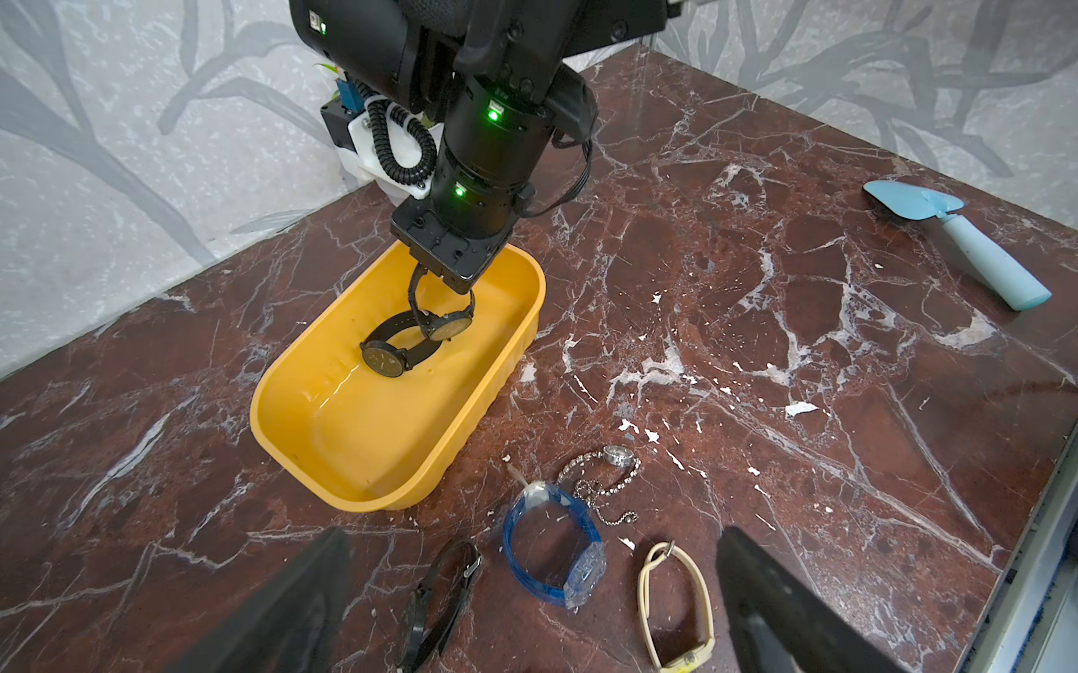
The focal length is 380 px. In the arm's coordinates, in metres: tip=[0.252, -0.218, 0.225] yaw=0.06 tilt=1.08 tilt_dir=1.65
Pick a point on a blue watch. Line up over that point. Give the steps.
Blue watch: at (552, 548)
Going straight down, the gripper lands at: (552, 590)
Offset right in the picture ≈ 0.000 m
Offset up in the picture ≈ 0.026 m
Picture right, in the arm's axes = (cos(yaw), sin(yaw)) = (cos(0.06), sin(0.06)) = (0.998, 0.060)
Picture up, in the arm's axes = (-sin(yaw), cos(yaw)) = (-0.060, 0.998)
Move = offset right × picture right + offset up × picture up = 0.000 × (0.998, 0.060) + 0.026 × (-0.060, 0.998) = (-0.002, 0.026) m
New position = tip + move = (0.252, -0.218) + (-0.002, 0.026) = (0.250, -0.192) m
Distance to move = √((-0.002)² + 0.026²) = 0.026 m
Lined up already (within 0.02 m)? 0.026 ≥ 0.02, so no
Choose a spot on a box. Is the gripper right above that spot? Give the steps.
Box: at (386, 442)
Going straight down, the gripper lands at: (552, 590)
Offset right in the picture ≈ -0.144 m
Offset up in the picture ≈ 0.106 m
Picture right, in the arm's axes = (cos(yaw), sin(yaw)) = (cos(0.06), sin(0.06)) = (0.998, 0.060)
Picture up, in the arm's axes = (-sin(yaw), cos(yaw)) = (-0.060, 0.998)
Move = offset right × picture right + offset up × picture up = -0.144 × (0.998, 0.060) + 0.106 × (-0.060, 0.998) = (-0.150, 0.097) m
New position = tip + move = (0.252, -0.218) + (-0.150, 0.097) = (0.102, -0.121) m
Distance to move = √((-0.150)² + 0.097²) = 0.179 m
Lined up (within 0.02 m)? 0.179 ≥ 0.02, so no
